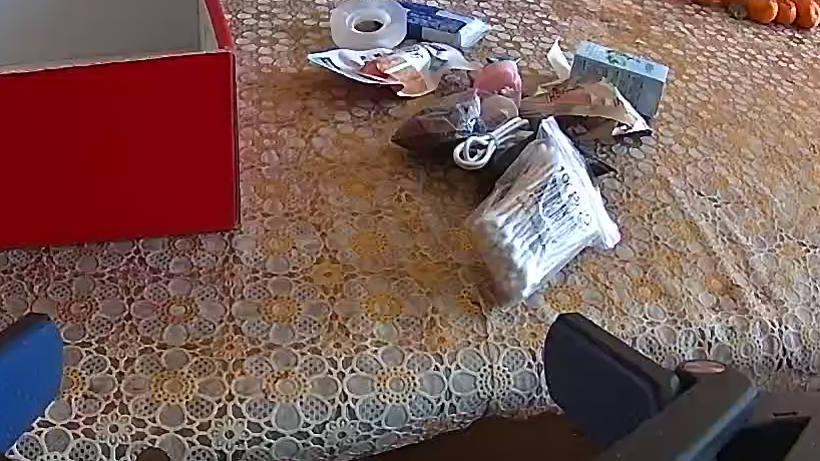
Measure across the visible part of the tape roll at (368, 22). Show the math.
Actual span ≈ 6.0 cm
Opposite edges: (329, 23), (406, 23)
Span in pixels = 406 − 329 = 77 px
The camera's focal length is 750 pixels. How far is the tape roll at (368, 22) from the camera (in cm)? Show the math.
Distance = focal length × actual span ÷ span in pixels = 750 × 6.0 ÷ 77 = 58.4 cm
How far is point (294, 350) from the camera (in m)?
0.332
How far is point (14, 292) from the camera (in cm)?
35.1
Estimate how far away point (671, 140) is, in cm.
48.3
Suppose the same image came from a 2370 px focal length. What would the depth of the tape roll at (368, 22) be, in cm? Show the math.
Distance = focal length × actual span ÷ span in pixels = 2370 × 6.0 ÷ 77 = 184.7 cm
